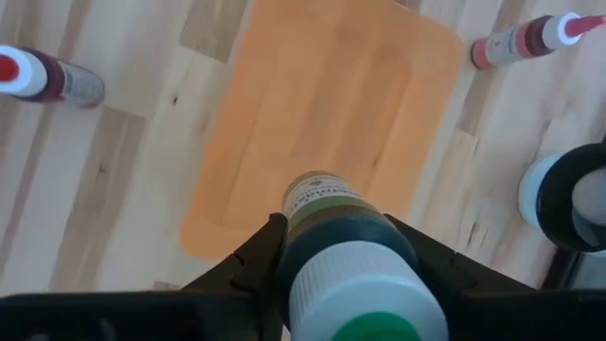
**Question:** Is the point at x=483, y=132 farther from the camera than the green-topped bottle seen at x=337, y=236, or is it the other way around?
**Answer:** The point at x=483, y=132

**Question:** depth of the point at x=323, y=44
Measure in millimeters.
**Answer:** 314 mm

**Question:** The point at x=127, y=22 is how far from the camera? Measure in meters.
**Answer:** 0.271 m

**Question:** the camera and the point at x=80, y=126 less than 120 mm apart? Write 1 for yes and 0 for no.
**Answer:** 0

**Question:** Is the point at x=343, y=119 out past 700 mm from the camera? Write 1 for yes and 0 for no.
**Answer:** 0

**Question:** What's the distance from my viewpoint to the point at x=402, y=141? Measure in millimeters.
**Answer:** 349 mm

